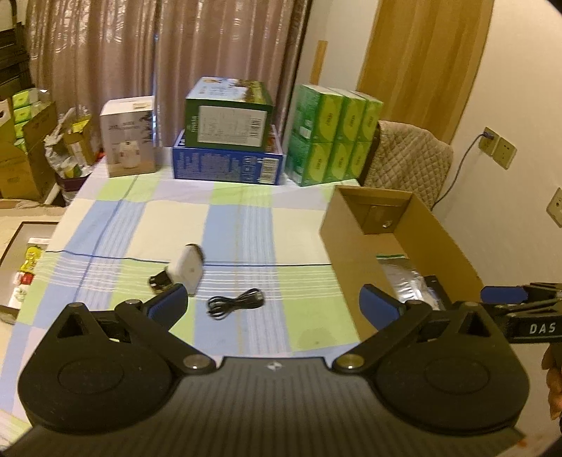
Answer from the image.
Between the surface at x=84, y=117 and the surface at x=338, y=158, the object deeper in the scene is the surface at x=84, y=117.
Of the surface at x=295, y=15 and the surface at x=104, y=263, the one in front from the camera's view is the surface at x=104, y=263.
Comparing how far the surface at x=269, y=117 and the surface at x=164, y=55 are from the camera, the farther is the surface at x=164, y=55.
